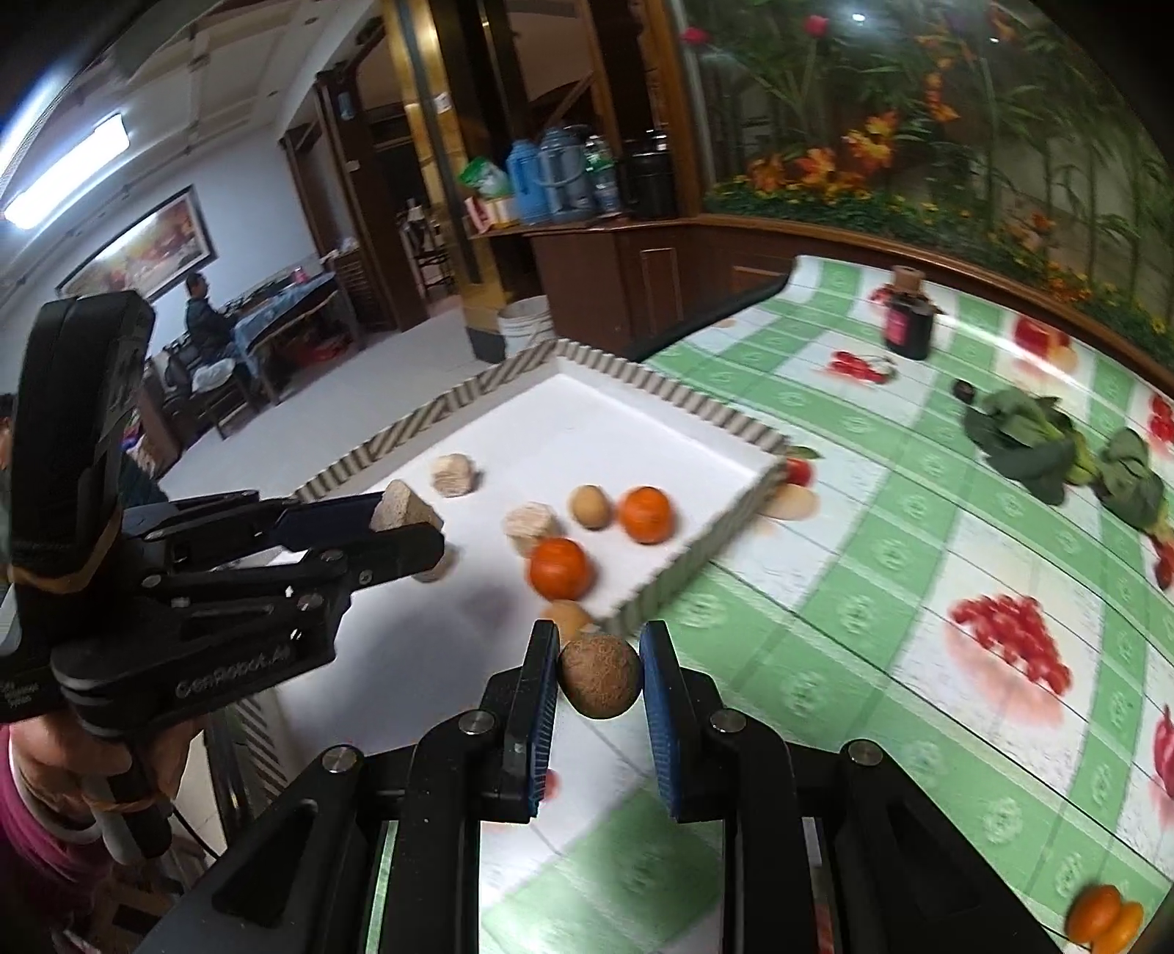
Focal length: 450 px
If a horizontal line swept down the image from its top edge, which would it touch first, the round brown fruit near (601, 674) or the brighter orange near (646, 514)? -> the brighter orange
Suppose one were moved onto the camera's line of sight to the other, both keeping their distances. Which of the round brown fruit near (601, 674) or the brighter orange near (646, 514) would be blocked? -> the brighter orange
